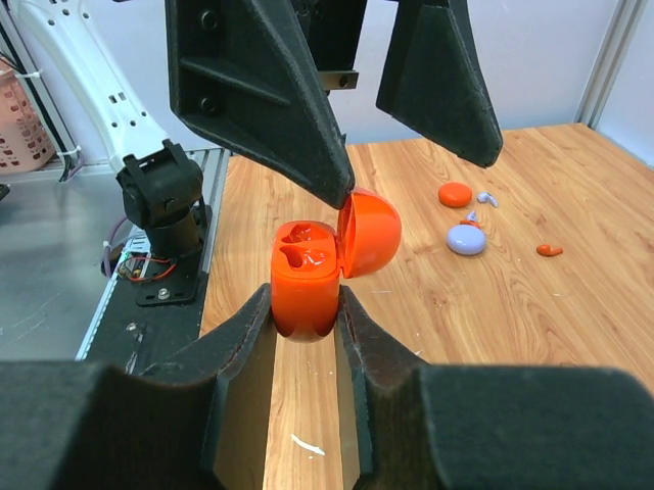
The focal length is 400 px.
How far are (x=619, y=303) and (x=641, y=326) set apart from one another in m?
0.03

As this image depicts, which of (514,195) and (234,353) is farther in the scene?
(514,195)

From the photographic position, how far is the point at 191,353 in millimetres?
84

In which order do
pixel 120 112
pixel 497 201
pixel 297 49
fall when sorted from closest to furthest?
pixel 297 49
pixel 120 112
pixel 497 201

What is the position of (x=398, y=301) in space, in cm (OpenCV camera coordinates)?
(8.6, 6.9, 46.1)

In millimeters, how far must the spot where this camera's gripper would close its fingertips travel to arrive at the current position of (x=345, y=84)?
120

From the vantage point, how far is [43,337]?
0.44m

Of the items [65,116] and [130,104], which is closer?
[130,104]

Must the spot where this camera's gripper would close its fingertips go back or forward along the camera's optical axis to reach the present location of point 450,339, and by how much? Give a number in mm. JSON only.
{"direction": "forward", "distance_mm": 268}

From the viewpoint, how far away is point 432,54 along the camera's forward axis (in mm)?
177

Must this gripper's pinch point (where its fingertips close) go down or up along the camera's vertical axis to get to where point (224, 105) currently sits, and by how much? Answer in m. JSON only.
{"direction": "up", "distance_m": 0.073}

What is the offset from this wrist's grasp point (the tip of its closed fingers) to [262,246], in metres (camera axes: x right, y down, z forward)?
(-0.079, -0.014, 0.401)

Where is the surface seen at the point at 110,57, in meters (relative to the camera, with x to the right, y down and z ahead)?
(-0.230, -0.200, 0.424)

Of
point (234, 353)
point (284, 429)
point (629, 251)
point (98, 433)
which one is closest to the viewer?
point (98, 433)

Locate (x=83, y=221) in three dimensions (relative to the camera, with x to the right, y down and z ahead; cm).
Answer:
(-37.7, -3.4, 61.7)

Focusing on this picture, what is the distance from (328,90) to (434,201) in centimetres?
43.9

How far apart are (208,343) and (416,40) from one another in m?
0.16

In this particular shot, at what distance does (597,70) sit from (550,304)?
56.7 cm

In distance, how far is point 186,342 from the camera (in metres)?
0.43

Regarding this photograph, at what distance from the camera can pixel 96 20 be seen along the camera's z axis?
61.7 cm

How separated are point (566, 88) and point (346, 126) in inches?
17.33

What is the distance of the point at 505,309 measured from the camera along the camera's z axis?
1.454ft

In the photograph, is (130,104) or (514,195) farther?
(514,195)

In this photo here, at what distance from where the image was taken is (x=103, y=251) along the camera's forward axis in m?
0.55

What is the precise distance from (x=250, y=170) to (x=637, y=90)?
0.70 metres

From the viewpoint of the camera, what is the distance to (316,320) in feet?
0.38

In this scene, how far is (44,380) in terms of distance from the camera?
1.29 inches
